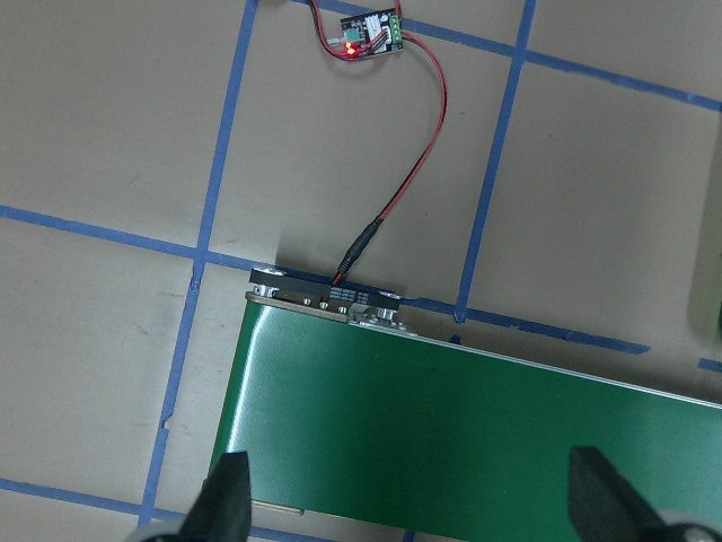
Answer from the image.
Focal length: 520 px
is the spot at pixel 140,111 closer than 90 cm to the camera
yep

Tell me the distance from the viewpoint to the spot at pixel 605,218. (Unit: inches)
The spot at pixel 605,218 sits about 19.1 in away.

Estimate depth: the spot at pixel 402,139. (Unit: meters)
0.468 m from the camera.

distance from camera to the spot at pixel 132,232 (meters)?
Close to 0.458 m.

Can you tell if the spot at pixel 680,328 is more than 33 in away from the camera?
nope

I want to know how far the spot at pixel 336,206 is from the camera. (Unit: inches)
That's 18.4 in.

